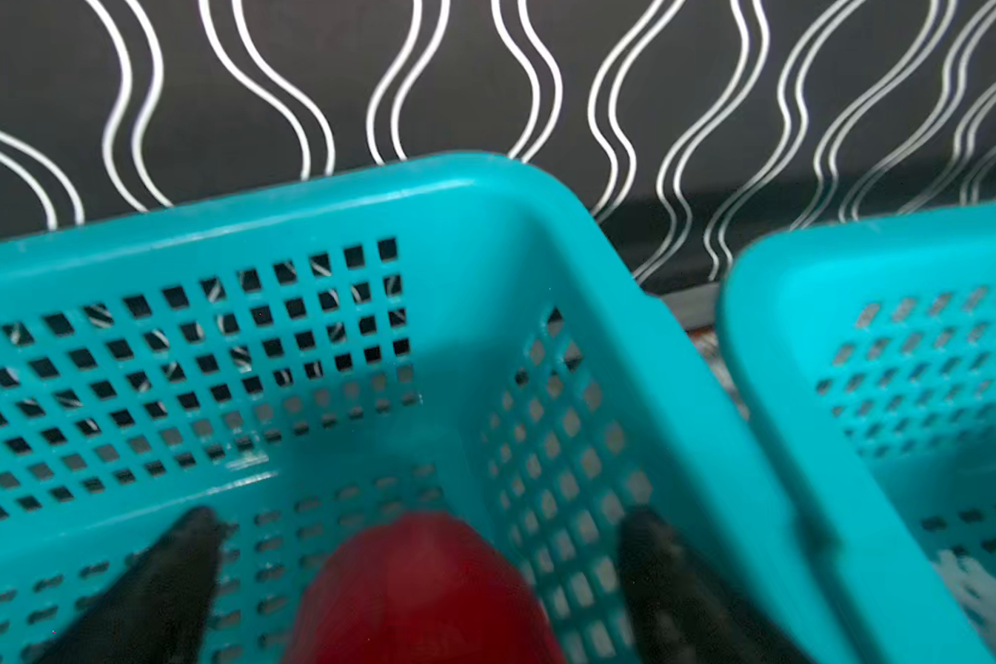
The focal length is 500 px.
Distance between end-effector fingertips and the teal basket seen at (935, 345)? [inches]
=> roughly 6.3 in
